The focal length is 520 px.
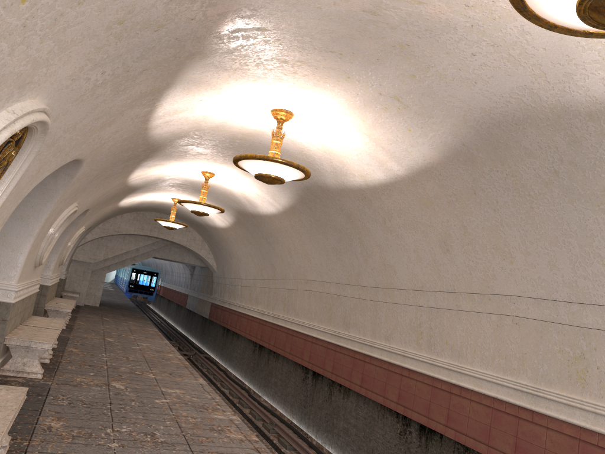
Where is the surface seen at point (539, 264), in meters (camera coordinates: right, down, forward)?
(2.53, 0.40, 5.59)

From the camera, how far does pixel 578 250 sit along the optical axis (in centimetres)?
509

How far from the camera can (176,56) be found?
14.4ft

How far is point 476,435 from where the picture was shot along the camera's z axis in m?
6.35

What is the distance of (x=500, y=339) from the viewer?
246 inches

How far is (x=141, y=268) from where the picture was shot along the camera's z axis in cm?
3834

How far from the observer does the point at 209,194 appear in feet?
44.8

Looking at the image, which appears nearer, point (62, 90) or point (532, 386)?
point (62, 90)

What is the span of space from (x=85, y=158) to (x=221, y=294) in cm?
1420

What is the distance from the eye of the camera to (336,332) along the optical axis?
1036cm

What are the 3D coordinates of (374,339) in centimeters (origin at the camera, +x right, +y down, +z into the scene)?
(124, 192, 899)

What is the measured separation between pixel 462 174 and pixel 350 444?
5.56 m

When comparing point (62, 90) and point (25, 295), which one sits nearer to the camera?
point (62, 90)

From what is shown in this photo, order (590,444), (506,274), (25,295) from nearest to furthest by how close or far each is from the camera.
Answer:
(590,444), (506,274), (25,295)

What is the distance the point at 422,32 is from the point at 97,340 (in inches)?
409

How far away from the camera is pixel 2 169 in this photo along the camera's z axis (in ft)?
11.7

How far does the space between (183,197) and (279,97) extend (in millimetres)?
9616

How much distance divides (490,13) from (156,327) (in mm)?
27697

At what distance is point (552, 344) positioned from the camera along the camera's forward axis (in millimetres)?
5548

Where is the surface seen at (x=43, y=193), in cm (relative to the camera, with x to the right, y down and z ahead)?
(-343, -45, 695)

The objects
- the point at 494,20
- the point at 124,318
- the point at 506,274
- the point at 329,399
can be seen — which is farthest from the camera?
the point at 124,318

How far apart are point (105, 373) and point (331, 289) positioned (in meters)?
4.55

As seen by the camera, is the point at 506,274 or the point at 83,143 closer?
the point at 83,143
